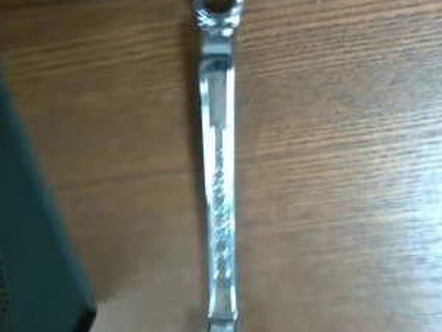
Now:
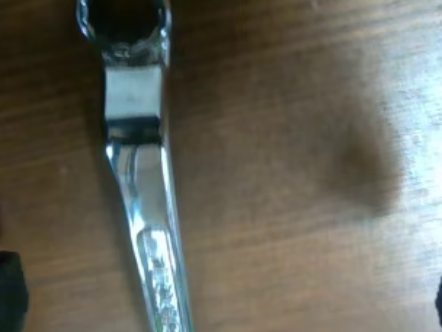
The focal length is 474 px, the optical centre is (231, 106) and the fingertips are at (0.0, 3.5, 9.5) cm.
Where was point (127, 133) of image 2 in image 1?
[211, 63]
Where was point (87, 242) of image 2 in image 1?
[173, 147]
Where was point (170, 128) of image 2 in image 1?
[233, 71]
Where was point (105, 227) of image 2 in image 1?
[186, 138]
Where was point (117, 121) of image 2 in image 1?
[208, 55]
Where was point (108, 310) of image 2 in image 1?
[177, 204]
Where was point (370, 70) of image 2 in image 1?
[350, 43]
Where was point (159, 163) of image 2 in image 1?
[227, 79]
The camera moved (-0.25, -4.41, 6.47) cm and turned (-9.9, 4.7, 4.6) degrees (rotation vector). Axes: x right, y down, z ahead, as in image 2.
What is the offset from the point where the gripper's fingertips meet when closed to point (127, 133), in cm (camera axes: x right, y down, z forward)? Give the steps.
Same point in image 1: (211, 63)
Lens distortion: small
With the camera's turn undone = (211, 63) rotated by (9.9, -4.7, -4.6) degrees = (164, -19)
Parallax in y = -19 - 133 = -152 px
Pixels from centre = -19 - 106 = -125 px
Depth = (focal length × move down - pixels from centre × move ahead) / parallax = (474 × (-4.41) - (-125) × 6.47) / (-152) = (-2090.34 - (-808.75)) / (-152) = -1281.59 / (-152) = 8.4 cm
Right of the camera = (x - centre x) × depth / focal length = (127 - 231) × 8.4 / 474 = -1.8 cm
Down from the camera = (y - centre y) × depth / focal length = (133 - 106) × 8.4 / 474 = 0.5 cm
Offset = (right, down, depth) - fingertips = (-1.8, 0.5, 8.4) - (0.0, 3.5, 9.5) = (-1.8, -3.0, -1.1) cm
Between the fingers? no
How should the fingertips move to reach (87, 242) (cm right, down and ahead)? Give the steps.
Same point in image 1: (173, 147)
Lens distortion: small
With the camera's turn undone = (173, 147) rotated by (9.9, -4.7, -4.6) degrees = (133, 71)
Parallax in y = 71 - 242 = -171 px
Pixels from centre = 71 - 106 = -35 px
Depth = (focal length × move down - pixels from centre × move ahead) / parallax = (474 × (-4.41) - (-35) × 6.47) / (-171) = (-2090.34 - (-226.45)) / (-171) = -1863.89 / (-171) = 10.9 cm
Right of the camera = (x - centre x) × depth / focal length = (87 - 231) × 10.9 / 474 = -3.3 cm
Down from the camera = (y - centre y) × depth / focal length = (242 - 106) × 10.9 / 474 = 3.1 cm
Offset = (right, down, depth) - fingertips = (-3.3, 3.1, 10.9) - (0.0, 3.5, 9.5) = (-3.3, -0.4, 1.4) cm
Between the fingers? maybe
